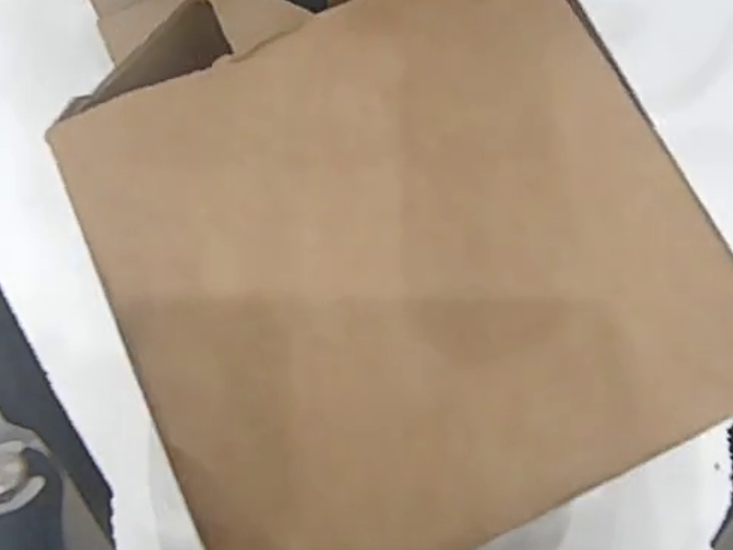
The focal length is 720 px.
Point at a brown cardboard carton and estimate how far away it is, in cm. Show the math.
Location: (414, 278)
Edges: (120, 332), (618, 75)
Apparent span = √((618 − 120)² + (332 − 75)²) = 560 px
Real span ≈ 8.2 cm
Depth = focal length × real span / apparent span = 720 × 8.2 / 560 = 10.5 cm
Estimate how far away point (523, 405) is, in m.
0.10
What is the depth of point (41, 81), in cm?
19.9
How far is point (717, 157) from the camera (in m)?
0.19
